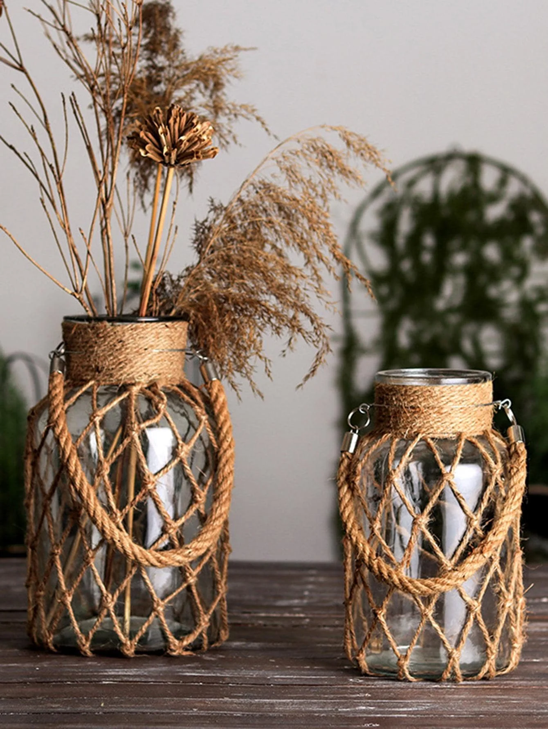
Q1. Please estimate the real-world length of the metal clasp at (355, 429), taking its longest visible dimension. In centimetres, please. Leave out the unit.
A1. 3.8

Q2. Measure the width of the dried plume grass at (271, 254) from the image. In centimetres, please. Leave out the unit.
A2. 13.6

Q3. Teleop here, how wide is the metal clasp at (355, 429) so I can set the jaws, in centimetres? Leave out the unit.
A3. 1.1

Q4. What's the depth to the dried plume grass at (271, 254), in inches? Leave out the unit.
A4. 43.6

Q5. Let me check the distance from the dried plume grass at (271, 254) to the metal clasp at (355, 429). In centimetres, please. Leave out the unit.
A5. 15.1

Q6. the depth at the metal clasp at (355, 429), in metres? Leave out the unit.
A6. 1.050

